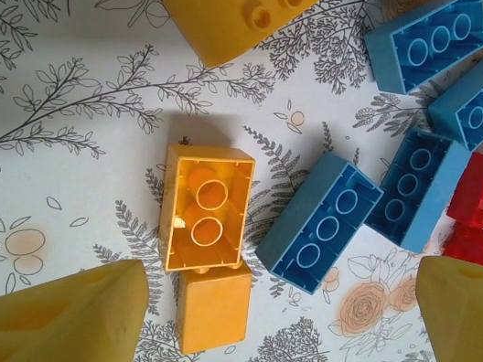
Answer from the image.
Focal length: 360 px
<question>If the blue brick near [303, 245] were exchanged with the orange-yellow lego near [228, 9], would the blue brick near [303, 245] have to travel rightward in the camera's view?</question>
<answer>no</answer>
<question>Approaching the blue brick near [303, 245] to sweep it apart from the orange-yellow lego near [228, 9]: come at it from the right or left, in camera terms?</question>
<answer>left</answer>
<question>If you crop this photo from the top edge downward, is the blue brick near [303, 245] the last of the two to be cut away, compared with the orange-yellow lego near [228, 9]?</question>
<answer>yes</answer>
